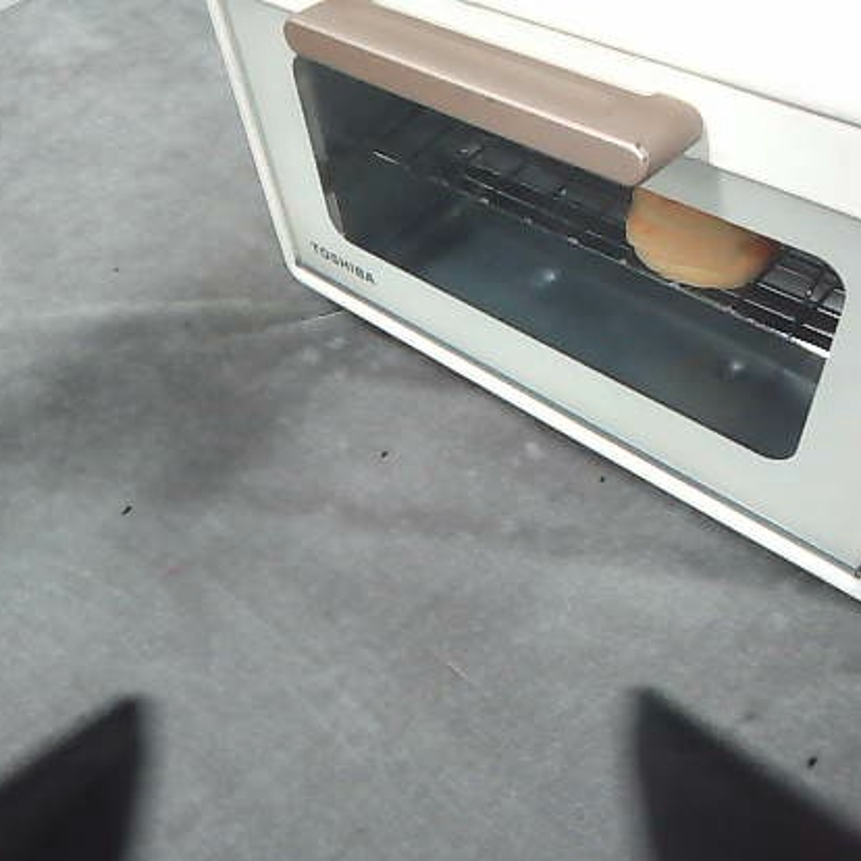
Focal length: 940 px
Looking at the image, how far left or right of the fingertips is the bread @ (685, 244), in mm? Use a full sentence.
The lateral shift required before the jaws line up with the bread @ (685, 244) is 105 millimeters to the right.
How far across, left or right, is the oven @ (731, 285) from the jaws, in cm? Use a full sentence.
The horizontal offset in the image from the tool tip to the oven @ (731, 285) is 12.4 centimeters to the right.
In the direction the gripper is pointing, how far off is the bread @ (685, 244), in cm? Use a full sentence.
Ignoring sideways offset, the bread @ (685, 244) is ahead of the fingertips along the tool axis by 23.6 centimeters.
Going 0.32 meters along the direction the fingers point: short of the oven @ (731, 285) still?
no
